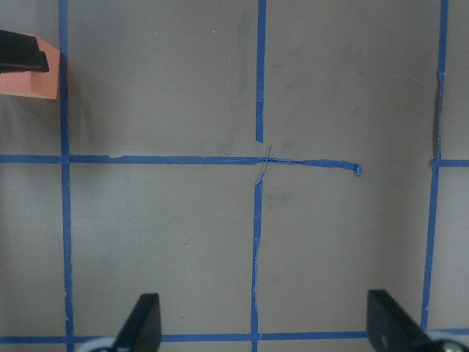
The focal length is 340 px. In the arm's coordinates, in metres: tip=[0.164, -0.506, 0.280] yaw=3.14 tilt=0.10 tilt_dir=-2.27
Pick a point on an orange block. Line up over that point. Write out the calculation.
Orange block: at (37, 84)
Spot straight below the gripper: (233, 215)
Gap right in the image ≈ -0.215 m
Gap up in the image ≈ 0.159 m
Image right, in the arm's axes = (cos(yaw), sin(yaw)) = (cos(3.14), sin(3.14)) = (-1.000, 0.002)
Image up, in the arm's axes = (-sin(yaw), cos(yaw)) = (-0.002, -1.000)
Move = gap right · image right + gap up · image up = -0.215 · (-1.000, 0.002) + 0.159 · (-0.002, -1.000) = (0.215, -0.159) m
Target = tip + move = (0.164, -0.506) + (0.215, -0.159) = (0.379, -0.665) m
Distance to move = √(0.215² + (-0.159)²) = 0.267 m
Lined up before the move (within 0.02 m)? 0.267 ≥ 0.02, so no
